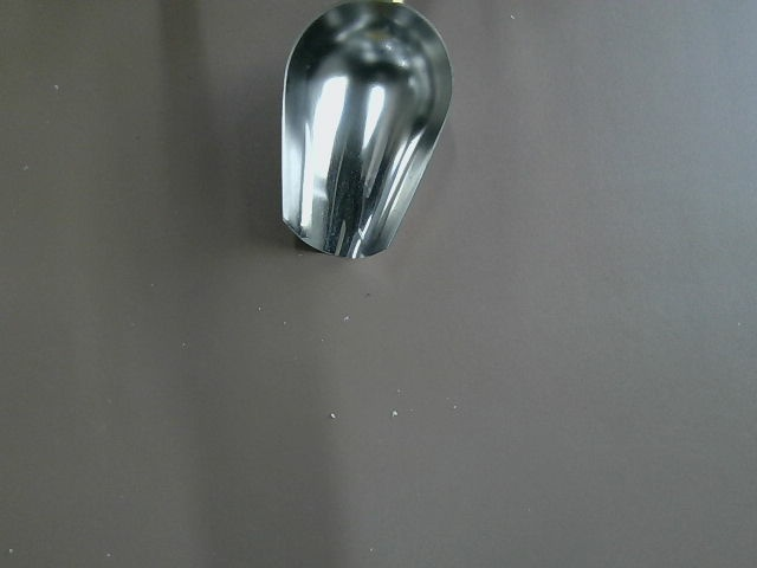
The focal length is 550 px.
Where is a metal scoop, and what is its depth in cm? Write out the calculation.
Location: (361, 131)
Opposite edges: (281, 127), (440, 131)
Size in the image = sqrt((440 - 281)^2 + (131 - 127)^2) = 159 px
Physical size: about 9.2 cm
Distance from the camera = focal length * physical size / size in the image = 550 * 9.2 / 159 = 31.8 cm
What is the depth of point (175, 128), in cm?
35.4
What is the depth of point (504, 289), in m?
0.343
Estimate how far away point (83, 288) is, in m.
0.355
